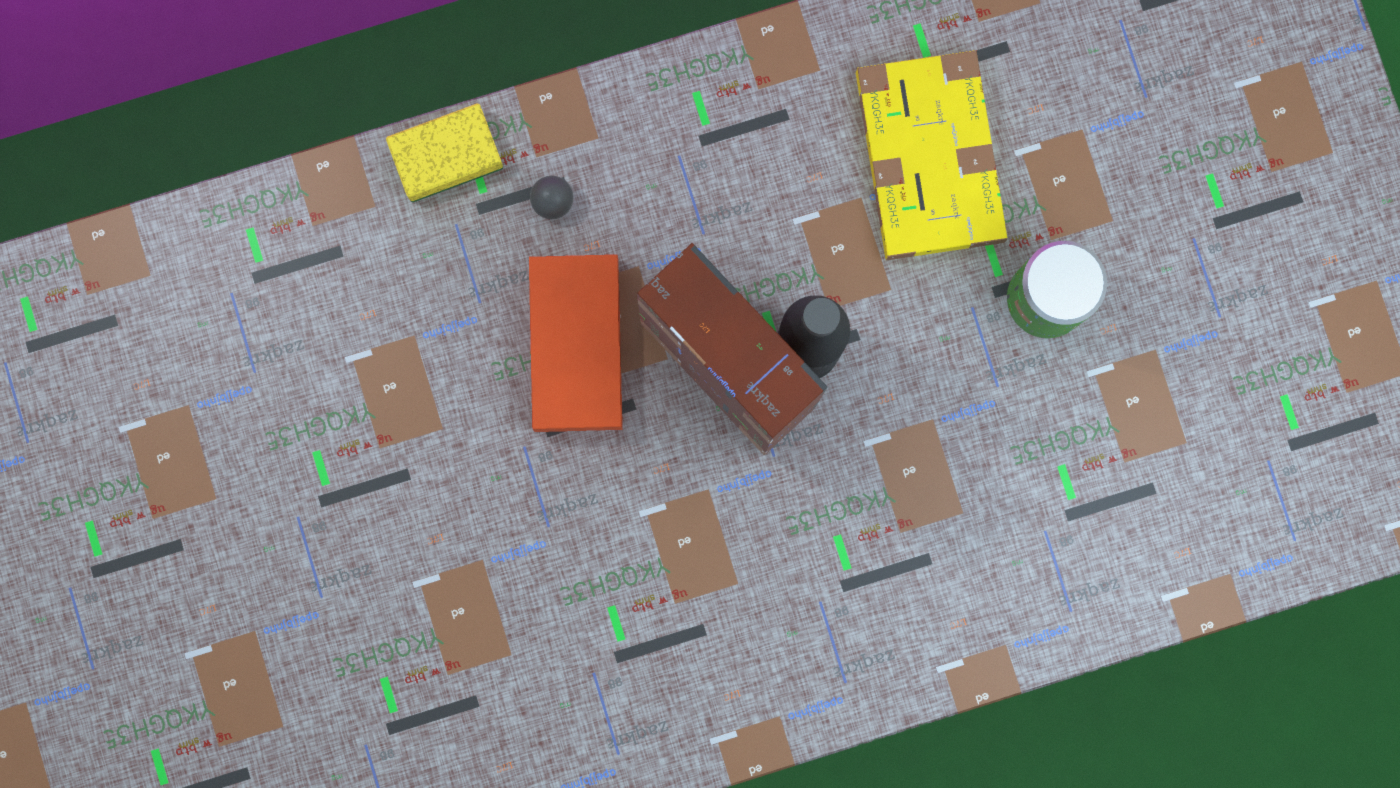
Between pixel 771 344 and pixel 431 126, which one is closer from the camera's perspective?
pixel 771 344

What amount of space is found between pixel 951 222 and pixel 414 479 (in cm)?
54.2

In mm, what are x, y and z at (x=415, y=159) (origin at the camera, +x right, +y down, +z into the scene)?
(-258, -213, 2172)

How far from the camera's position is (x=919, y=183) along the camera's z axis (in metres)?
2.183

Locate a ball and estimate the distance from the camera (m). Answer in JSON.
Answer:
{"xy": [551, 197], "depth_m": 2.162}

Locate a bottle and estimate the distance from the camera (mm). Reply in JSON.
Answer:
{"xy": [816, 332], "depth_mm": 1959}

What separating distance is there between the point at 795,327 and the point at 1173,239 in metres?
0.408

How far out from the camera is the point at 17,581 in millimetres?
2165

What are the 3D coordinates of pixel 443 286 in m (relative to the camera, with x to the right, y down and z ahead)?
(-0.235, -0.099, 2.194)

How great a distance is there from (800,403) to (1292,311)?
51.6 cm

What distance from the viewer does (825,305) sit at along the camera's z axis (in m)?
1.962

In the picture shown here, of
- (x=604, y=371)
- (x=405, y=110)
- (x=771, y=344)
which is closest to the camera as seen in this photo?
(x=771, y=344)

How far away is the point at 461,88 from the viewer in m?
3.099

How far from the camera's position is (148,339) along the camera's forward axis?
218.7cm

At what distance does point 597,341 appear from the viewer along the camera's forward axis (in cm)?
215.4

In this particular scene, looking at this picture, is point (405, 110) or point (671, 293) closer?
point (671, 293)

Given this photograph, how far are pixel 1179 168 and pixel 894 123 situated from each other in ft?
0.882

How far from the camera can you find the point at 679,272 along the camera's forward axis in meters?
1.990

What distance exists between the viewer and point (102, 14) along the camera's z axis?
272.6cm
